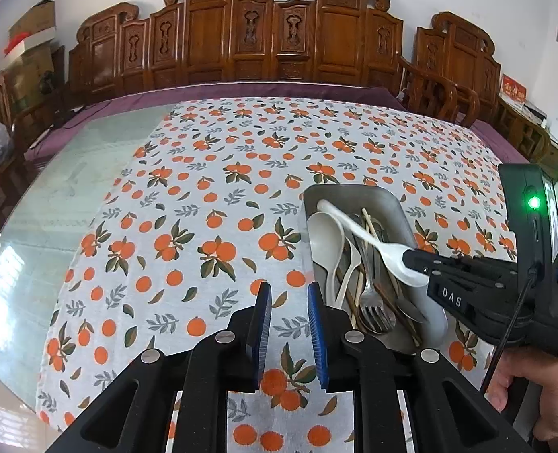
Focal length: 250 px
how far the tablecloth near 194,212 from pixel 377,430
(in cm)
33.6cm
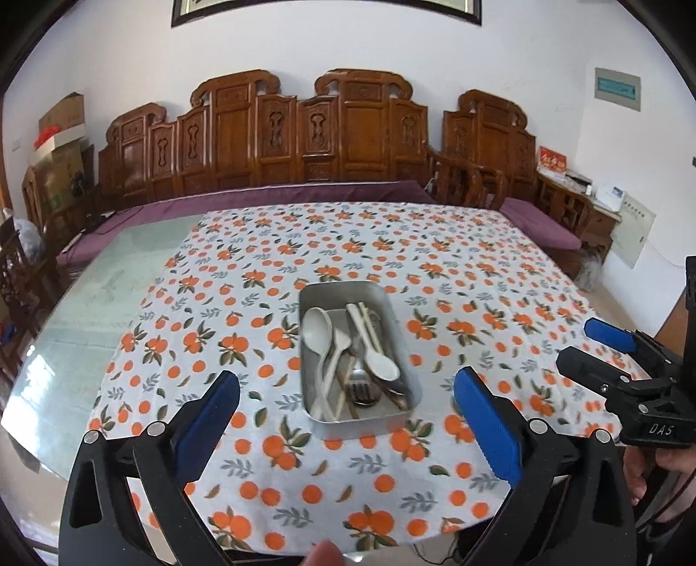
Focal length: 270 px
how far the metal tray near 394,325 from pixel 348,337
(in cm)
6.3cm
